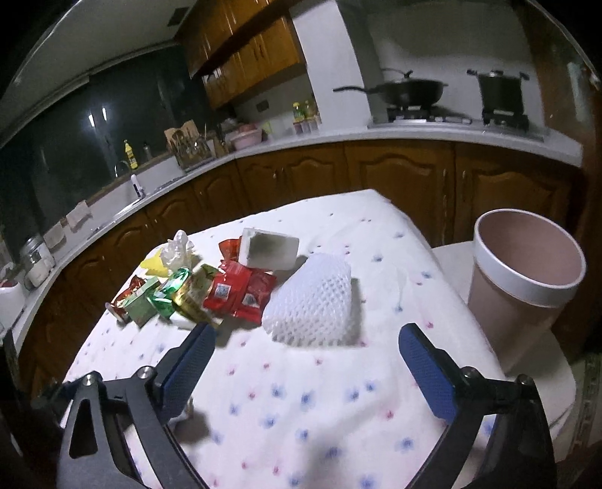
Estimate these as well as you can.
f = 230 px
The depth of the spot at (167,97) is 1470 mm.
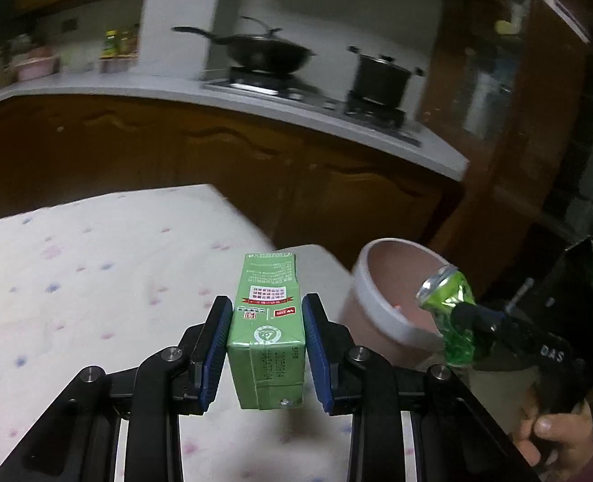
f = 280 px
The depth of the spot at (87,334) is 205 mm.
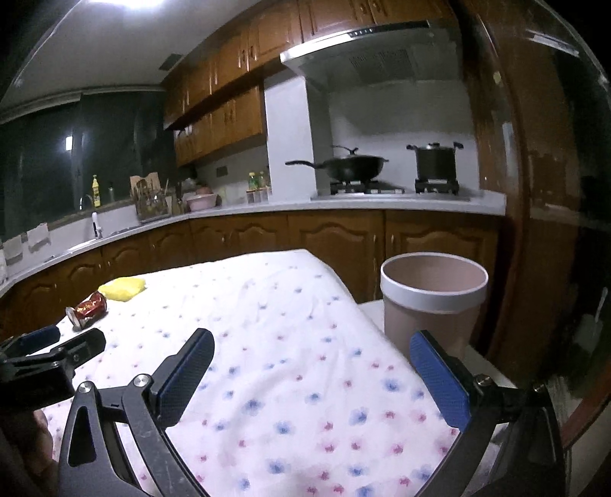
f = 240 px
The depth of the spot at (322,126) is 1299 mm.
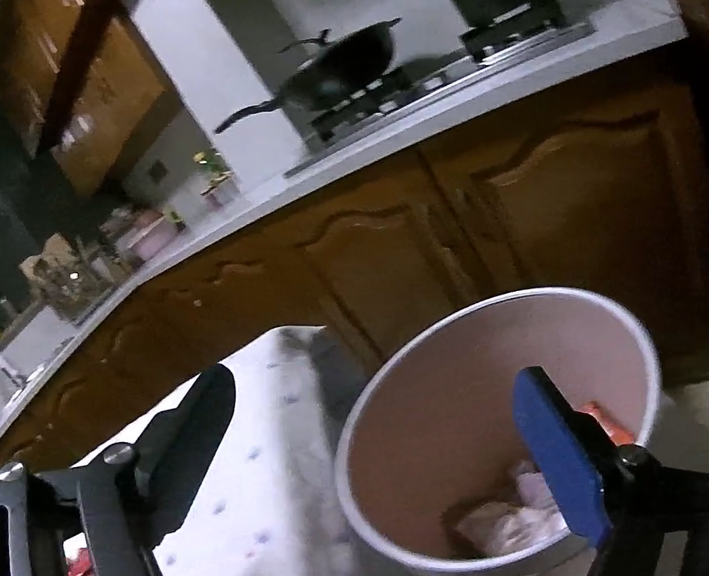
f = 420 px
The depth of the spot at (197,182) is 1696 mm.
